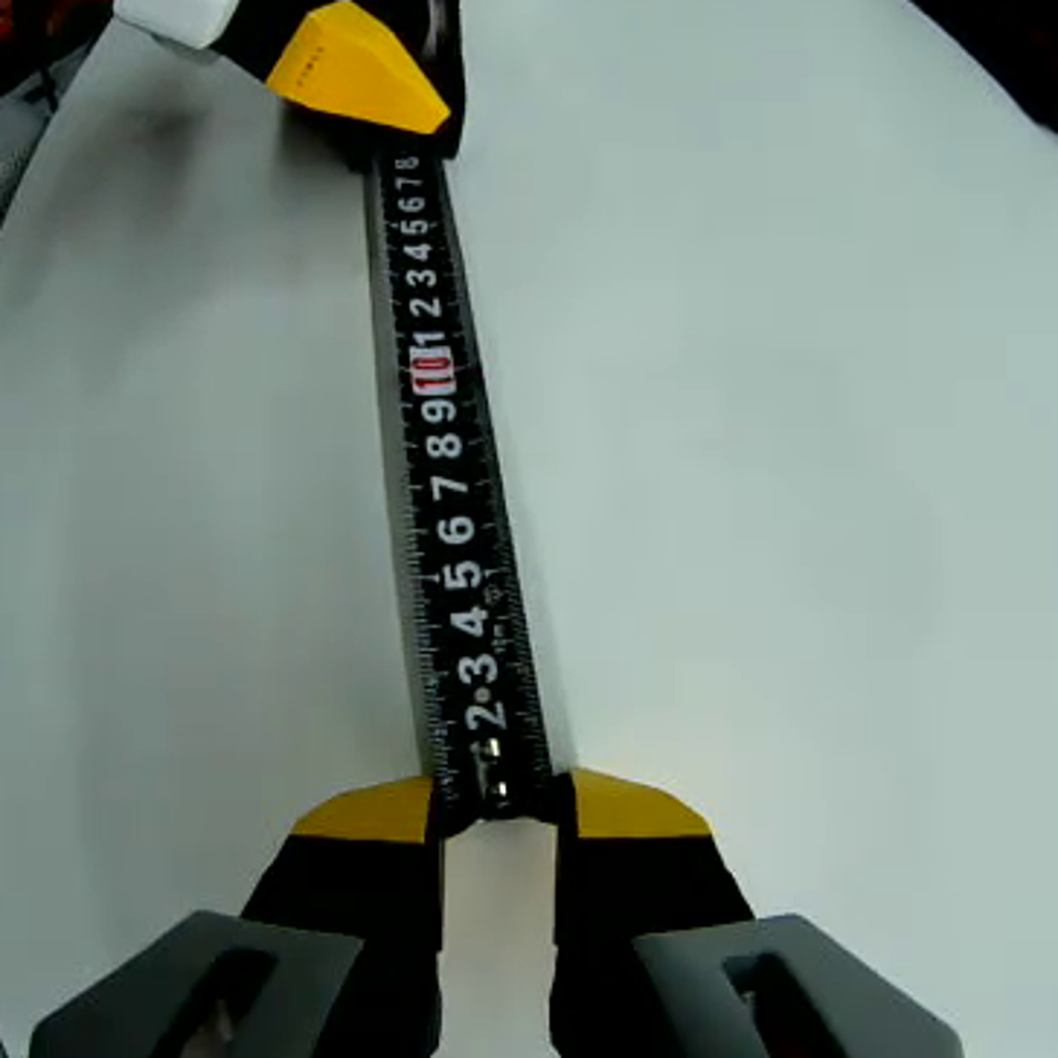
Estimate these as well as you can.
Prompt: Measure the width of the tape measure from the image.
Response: around 2.3 centimetres

